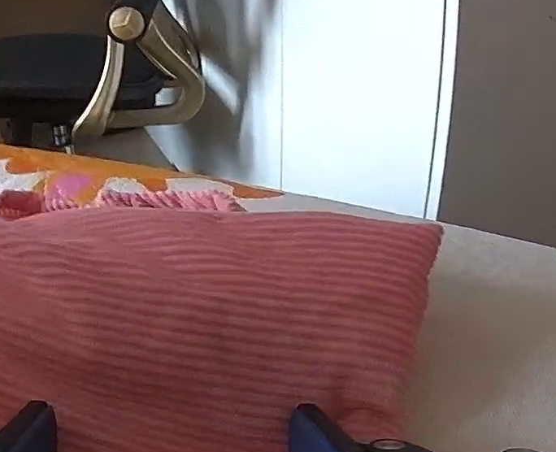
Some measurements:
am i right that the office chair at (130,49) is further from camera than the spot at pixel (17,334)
yep
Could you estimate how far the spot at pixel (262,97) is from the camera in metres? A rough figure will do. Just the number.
1.02
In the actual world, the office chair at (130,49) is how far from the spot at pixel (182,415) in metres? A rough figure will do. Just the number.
0.87
